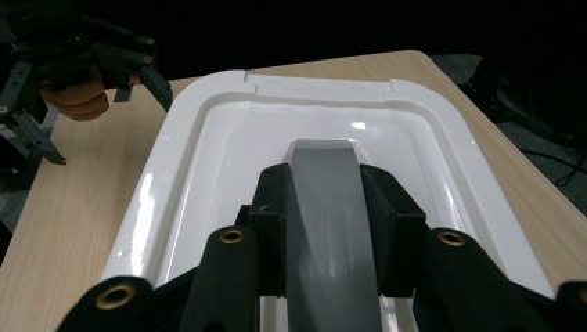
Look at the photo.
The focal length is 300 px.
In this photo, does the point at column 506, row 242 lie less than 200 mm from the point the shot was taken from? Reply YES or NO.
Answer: YES
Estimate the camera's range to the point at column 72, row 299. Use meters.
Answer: 0.27
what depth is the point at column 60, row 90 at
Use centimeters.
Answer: 27
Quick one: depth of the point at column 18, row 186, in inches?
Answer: 45
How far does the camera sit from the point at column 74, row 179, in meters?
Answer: 0.36
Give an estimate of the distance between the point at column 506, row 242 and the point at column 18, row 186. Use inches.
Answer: 60
